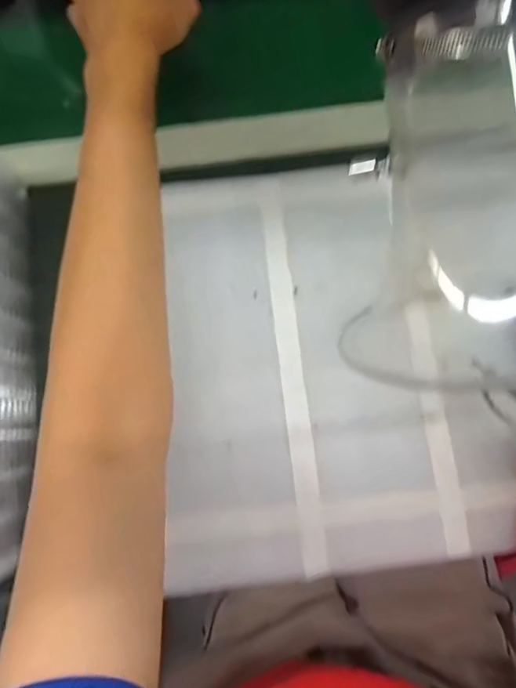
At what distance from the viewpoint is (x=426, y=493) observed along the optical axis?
1.158 feet

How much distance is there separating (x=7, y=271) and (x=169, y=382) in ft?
0.593

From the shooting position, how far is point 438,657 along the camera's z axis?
41.4 centimetres

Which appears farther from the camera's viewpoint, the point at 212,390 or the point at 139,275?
the point at 212,390

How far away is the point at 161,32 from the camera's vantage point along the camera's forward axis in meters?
0.291

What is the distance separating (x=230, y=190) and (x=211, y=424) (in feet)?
0.667

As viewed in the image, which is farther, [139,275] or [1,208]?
[1,208]

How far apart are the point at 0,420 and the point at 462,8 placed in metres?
0.379

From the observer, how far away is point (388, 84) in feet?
0.814

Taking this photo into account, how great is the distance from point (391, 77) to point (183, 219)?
20.2 cm

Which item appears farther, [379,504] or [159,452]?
[379,504]

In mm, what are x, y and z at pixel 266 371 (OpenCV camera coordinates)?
(7, 23, 371)

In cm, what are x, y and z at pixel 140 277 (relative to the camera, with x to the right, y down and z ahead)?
(-7.4, -4.2, 28.1)

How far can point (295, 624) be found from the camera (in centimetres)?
44.7

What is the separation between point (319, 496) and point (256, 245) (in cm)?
21.5

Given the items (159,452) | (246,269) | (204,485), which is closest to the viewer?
(159,452)

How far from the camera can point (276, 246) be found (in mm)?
386

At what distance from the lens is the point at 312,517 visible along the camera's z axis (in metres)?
0.348

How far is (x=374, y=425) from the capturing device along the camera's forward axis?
0.363m

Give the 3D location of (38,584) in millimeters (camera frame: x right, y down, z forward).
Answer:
(-99, 109, 200)

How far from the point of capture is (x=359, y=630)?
1.428ft

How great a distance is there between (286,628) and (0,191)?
48.1 cm

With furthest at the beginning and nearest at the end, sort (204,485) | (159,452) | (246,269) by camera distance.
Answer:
1. (246,269)
2. (204,485)
3. (159,452)
